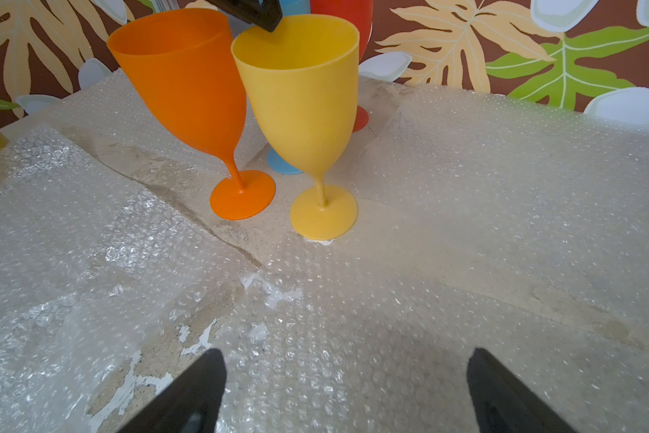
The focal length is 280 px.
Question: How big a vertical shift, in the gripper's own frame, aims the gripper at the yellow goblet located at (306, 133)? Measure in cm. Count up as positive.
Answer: 4.7

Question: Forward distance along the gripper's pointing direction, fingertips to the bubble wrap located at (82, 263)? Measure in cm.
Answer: 15.8

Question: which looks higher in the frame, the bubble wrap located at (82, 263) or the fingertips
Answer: The bubble wrap located at (82, 263).

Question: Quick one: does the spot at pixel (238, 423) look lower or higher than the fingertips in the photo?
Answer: Lower.

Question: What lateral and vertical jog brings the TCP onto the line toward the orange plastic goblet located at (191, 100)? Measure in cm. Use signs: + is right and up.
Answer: (-11.1, 6.3)

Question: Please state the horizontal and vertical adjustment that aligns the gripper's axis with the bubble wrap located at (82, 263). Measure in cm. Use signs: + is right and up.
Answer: (-26.3, -8.2)

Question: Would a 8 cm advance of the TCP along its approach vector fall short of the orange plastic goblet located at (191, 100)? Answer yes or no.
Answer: Yes.

